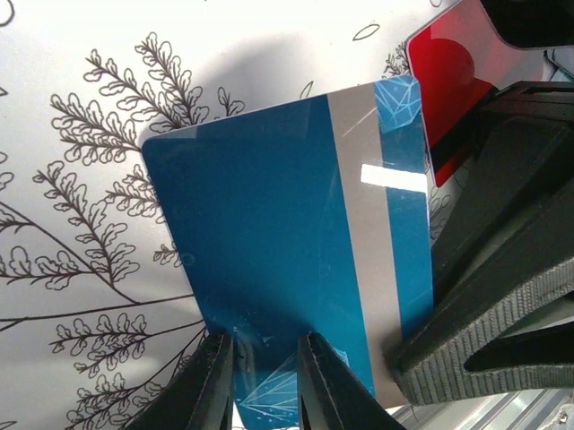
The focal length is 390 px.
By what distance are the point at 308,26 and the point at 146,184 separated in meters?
0.054

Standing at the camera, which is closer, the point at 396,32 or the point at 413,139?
the point at 413,139

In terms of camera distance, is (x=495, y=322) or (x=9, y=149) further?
(x=495, y=322)

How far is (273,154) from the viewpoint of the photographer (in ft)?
0.246

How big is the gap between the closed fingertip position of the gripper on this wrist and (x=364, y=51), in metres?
0.083

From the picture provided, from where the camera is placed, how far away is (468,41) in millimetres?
135

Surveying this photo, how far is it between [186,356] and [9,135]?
6.0 centimetres

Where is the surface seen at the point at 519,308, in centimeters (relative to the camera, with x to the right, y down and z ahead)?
(5.1, 2.1, 8.9)

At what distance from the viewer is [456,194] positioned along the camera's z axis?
15.2 cm

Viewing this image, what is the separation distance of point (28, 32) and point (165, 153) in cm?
2.9

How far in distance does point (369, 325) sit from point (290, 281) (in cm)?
2.3

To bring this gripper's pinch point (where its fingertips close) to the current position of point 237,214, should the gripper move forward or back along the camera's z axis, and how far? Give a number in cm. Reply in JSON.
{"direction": "back", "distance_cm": 1.7}

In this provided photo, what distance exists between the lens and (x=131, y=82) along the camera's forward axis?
7.0cm

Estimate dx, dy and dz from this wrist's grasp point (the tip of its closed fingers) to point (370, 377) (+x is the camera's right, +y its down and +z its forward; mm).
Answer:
(26, 6, 3)

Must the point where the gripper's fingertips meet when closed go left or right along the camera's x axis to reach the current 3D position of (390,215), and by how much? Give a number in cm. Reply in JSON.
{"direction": "right", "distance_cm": 2.7}

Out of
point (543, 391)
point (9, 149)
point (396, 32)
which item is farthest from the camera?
point (543, 391)

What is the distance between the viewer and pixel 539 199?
10.3 centimetres

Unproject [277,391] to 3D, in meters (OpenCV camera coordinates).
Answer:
(-0.002, 0.043, 0.094)

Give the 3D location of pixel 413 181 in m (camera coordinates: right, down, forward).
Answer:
(0.026, -0.007, 0.082)

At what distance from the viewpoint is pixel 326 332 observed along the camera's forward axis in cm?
9.1

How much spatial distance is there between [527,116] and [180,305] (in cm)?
11.0

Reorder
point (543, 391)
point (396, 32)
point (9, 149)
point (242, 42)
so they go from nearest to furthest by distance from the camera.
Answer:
point (9, 149) < point (242, 42) < point (396, 32) < point (543, 391)

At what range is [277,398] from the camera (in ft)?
0.311

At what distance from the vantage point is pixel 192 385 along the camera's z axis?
0.213 ft

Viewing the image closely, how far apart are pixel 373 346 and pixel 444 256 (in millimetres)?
30

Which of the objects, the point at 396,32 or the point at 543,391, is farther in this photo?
the point at 543,391

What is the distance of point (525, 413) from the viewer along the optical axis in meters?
0.269
